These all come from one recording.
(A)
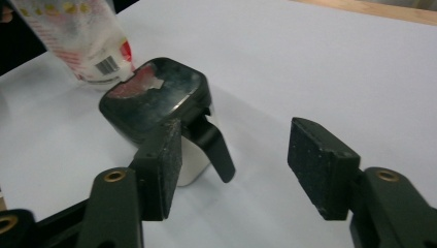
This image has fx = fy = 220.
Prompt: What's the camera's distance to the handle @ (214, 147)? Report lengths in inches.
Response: About 6.2 in.

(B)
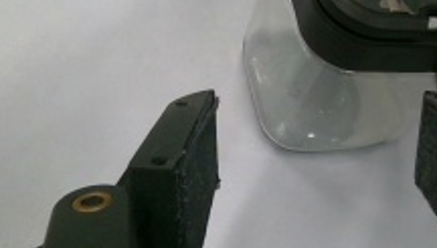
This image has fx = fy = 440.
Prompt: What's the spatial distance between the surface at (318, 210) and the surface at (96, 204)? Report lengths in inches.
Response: Estimated: 5.1 in.

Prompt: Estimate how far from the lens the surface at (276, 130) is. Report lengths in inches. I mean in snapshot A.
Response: Estimated at 9.2 in.

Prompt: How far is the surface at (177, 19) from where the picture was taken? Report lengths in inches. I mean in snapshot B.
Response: Roughly 8.7 in from the viewpoint.

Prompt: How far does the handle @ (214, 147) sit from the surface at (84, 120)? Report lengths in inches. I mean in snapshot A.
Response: Close to 9.2 in.

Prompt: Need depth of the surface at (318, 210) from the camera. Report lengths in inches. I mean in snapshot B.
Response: The depth is 7.3 in.

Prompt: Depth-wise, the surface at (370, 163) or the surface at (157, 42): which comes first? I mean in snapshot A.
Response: That's the surface at (370, 163).

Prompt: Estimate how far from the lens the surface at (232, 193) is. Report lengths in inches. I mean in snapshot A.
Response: 7.9 in.

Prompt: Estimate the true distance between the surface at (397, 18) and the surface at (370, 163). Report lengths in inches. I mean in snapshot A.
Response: It's about 10.4 in.

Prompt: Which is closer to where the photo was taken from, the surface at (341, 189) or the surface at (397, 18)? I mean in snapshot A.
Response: Going with the surface at (341, 189).

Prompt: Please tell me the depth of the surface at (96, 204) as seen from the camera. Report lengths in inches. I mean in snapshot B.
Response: About 2.9 in.

